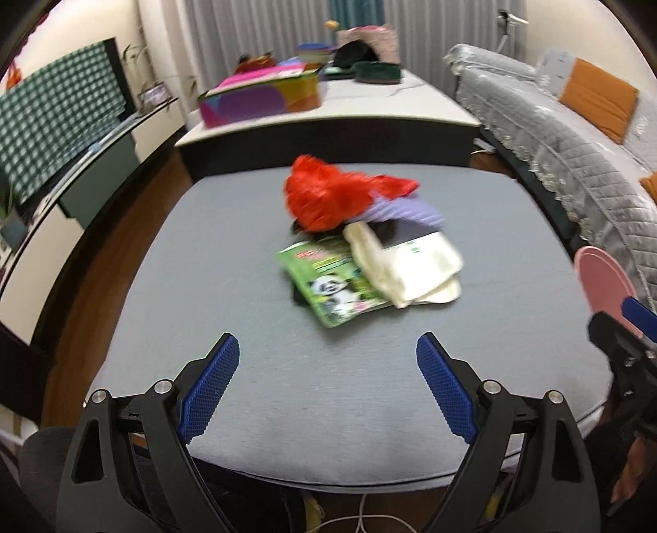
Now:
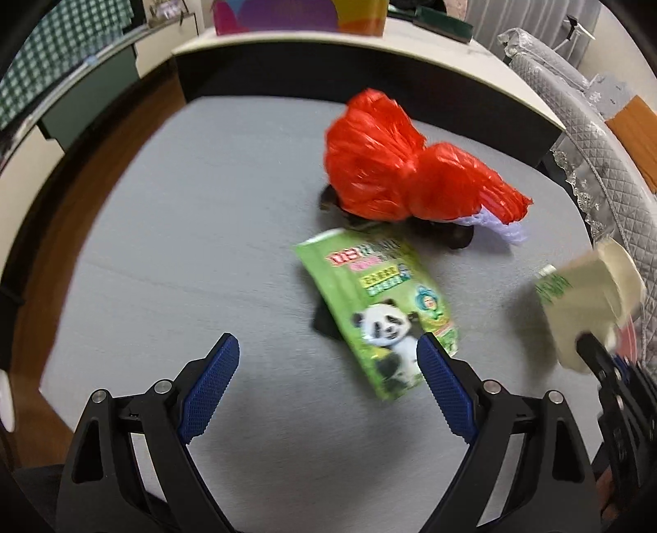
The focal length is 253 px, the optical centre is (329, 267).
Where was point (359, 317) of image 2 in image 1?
[311, 283]
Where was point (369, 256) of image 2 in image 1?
[321, 252]
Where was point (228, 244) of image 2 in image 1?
[237, 267]
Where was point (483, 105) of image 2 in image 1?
[405, 134]
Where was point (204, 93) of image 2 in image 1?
[205, 174]
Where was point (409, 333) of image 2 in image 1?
[345, 288]
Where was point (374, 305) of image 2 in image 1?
[322, 276]
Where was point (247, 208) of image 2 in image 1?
[247, 245]
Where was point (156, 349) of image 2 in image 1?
[192, 337]
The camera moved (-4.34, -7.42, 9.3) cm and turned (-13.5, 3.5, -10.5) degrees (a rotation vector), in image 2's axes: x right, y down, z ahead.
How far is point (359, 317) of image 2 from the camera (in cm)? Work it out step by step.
In image 1: (311, 283)
Lens distortion: small
Without the rotation = (311, 283) rotated by (13.5, -3.5, 10.5) degrees = (298, 218)
Parallax in y = 218 − 317 = -99 px
Pixels from centre = 218 − 267 = -49 px
Depth = (focal length × move down − pixels from centre × move ahead) ÷ parallax = (253 × (-7.42) − (-49) × 9.3) ÷ (-99) = (-1877.26 − (-455.7)) ÷ (-99) = -1421.56 ÷ (-99) = 14.4 cm
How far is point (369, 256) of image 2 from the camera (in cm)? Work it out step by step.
In image 1: (321, 252)
Lens distortion: small
Without the rotation = (321, 252) rotated by (13.5, -3.5, 10.5) degrees = (313, 188)
Parallax in y = 188 − 256 = -68 px
Pixels from centre = 188 − 267 = -79 px
Depth = (focal length × move down − pixels from centre × move ahead) ÷ parallax = (253 × (-7.42) − (-79) × 9.3) ÷ (-68) = (-1877.26 − (-734.7)) ÷ (-68) = -1142.56 ÷ (-68) = 16.8 cm
